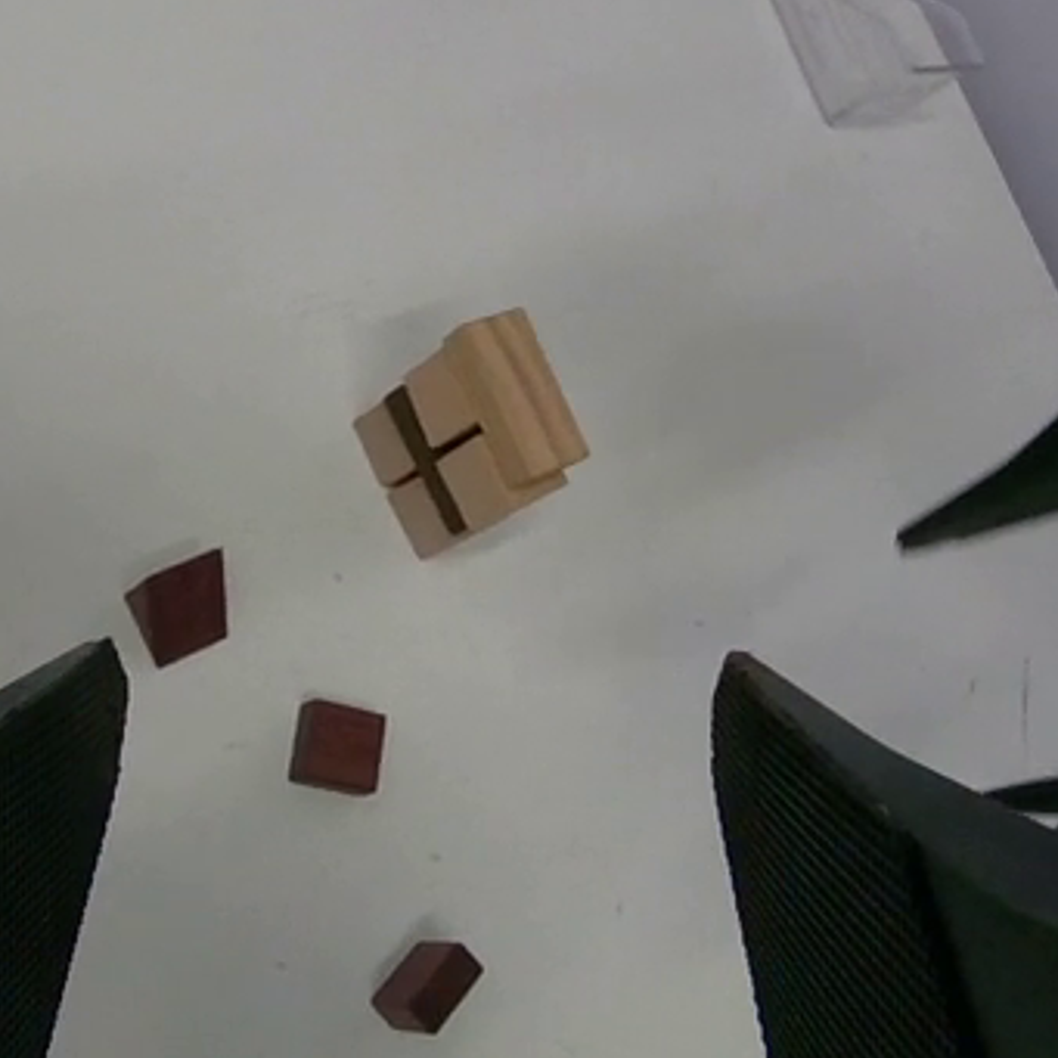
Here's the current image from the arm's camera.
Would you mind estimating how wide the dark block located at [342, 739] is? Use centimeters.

around 3.1 centimeters

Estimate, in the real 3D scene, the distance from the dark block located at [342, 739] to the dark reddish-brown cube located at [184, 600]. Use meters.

around 0.076 meters

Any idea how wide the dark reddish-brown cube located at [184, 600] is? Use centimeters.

around 3.1 centimeters

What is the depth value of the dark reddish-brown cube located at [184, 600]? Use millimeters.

around 417 millimeters

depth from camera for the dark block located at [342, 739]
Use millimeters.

around 438 millimeters

